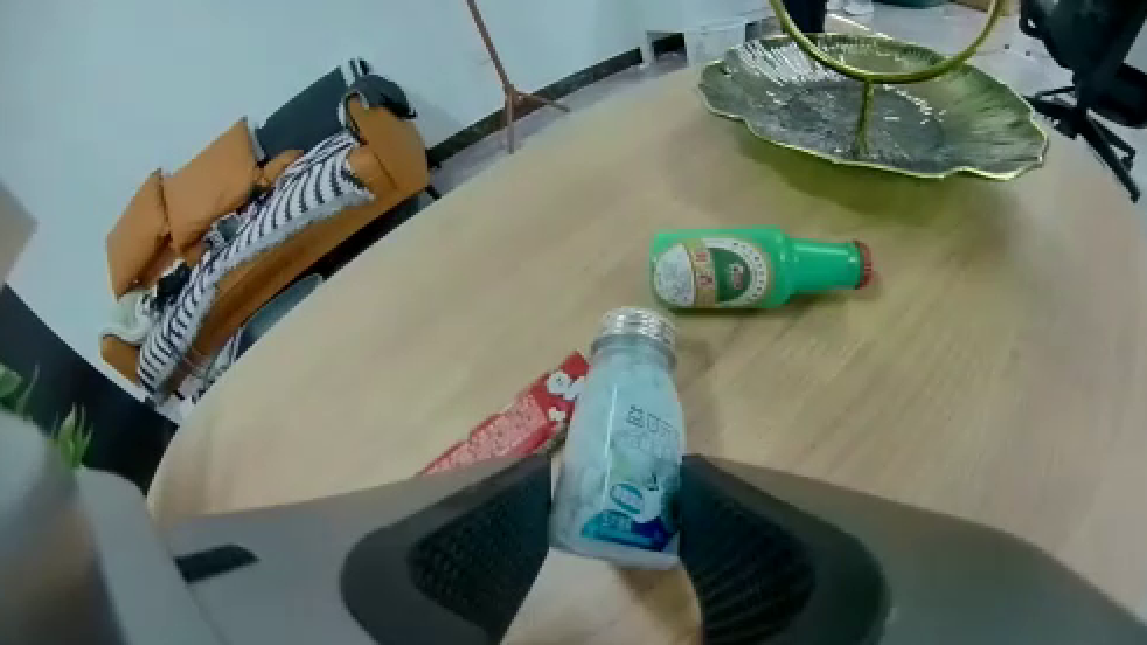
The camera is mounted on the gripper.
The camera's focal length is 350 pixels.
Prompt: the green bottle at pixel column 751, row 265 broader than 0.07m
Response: no

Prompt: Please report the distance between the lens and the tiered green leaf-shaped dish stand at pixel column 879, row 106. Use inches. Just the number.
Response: 8.5

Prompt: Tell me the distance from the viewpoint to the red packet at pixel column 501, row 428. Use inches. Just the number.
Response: 5.4

